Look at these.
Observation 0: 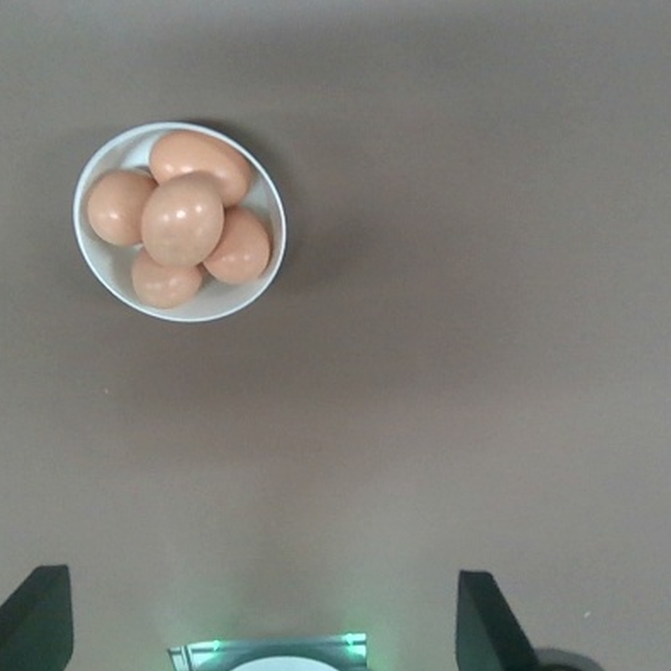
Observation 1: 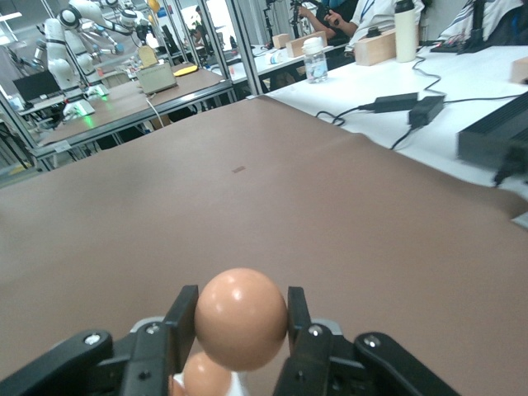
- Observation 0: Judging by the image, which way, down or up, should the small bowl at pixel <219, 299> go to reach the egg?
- Up
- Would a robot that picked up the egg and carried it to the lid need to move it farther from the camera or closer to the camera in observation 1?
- Farther
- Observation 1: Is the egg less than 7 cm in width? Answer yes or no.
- Yes
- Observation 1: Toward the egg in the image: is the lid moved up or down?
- Down
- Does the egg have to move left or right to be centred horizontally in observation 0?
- Right
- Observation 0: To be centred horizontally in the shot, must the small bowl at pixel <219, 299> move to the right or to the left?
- Right
